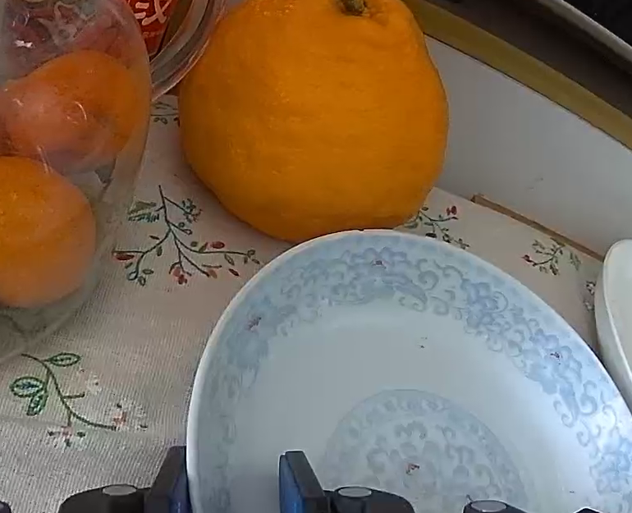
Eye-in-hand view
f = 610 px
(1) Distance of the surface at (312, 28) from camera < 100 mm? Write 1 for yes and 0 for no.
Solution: 0
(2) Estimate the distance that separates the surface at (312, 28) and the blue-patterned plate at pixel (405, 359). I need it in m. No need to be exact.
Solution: 0.12 m
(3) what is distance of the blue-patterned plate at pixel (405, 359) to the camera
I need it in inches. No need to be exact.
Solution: 8 in
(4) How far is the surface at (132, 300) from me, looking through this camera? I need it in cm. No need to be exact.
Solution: 19 cm
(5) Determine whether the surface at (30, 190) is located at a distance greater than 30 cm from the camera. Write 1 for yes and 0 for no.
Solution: 0
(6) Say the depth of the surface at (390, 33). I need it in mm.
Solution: 192 mm
